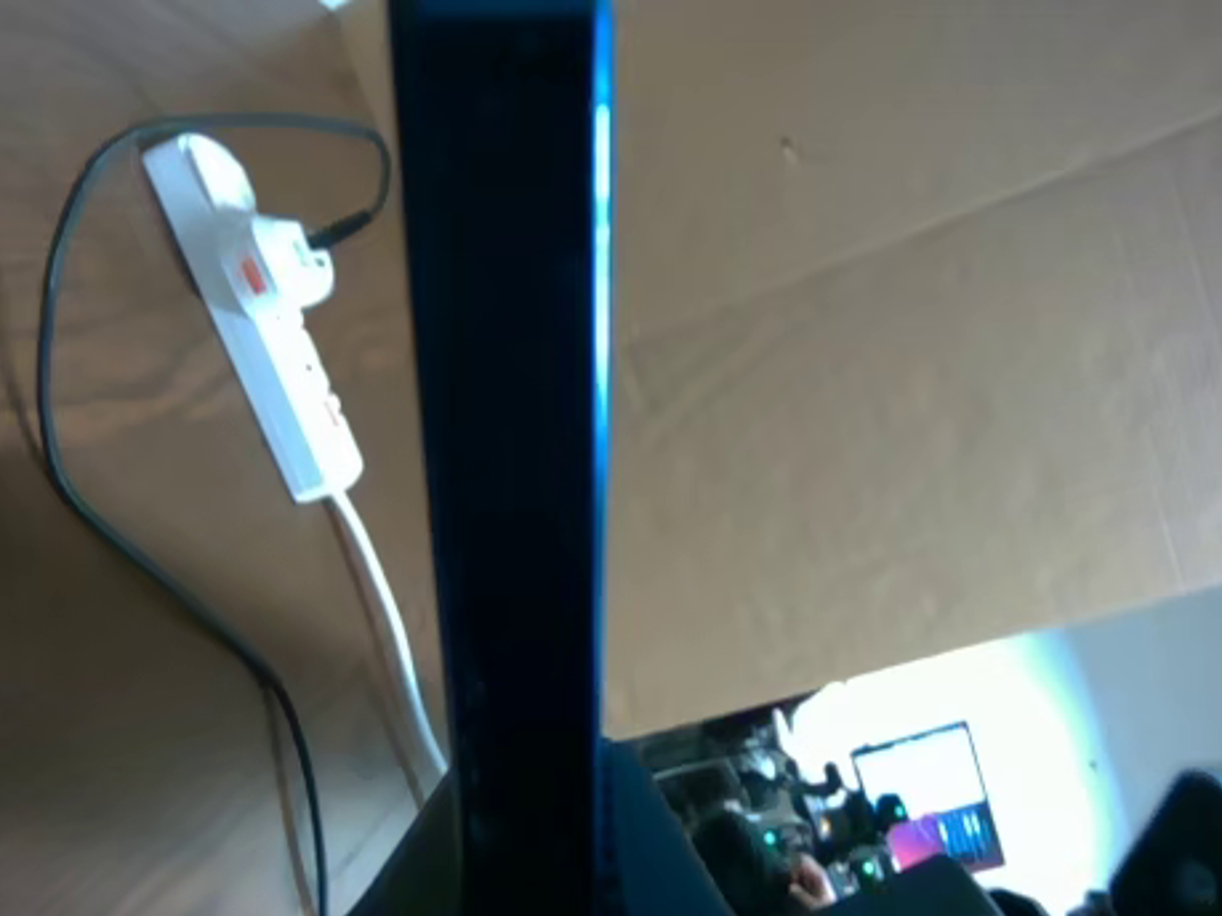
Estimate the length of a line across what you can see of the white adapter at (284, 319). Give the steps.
Physical span ~ 20.5 cm
Opposite edges: (200, 137), (357, 478)
Apparent span = sqrt((357 - 200)**2 + (478 - 137)**2) = 375 px
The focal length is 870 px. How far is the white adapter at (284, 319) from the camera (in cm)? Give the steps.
Distance from the camera = focal length * physical span / apparent span = 870 * 20.5 / 375 = 47.6 cm
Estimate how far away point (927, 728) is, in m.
3.03
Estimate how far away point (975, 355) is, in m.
0.83
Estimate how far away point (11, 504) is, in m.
0.31
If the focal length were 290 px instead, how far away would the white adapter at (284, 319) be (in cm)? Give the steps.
Distance from the camera = focal length * physical span / apparent span = 290 * 20.5 / 375 = 15.9 cm
